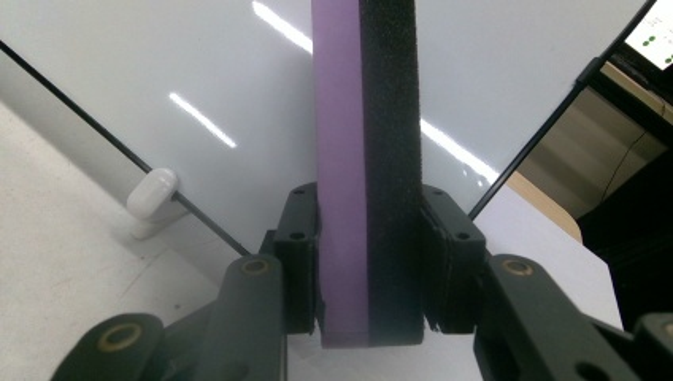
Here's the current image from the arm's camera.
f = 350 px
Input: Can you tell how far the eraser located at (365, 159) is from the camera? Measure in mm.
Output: 77 mm
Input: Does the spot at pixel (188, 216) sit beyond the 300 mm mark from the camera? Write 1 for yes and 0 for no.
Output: 0
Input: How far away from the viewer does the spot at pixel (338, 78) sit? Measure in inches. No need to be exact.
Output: 3 in
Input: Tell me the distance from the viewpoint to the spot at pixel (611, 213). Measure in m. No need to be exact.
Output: 1.13 m
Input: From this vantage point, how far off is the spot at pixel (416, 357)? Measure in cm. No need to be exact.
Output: 18 cm
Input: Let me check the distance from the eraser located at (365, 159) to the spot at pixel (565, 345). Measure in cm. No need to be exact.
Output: 5 cm
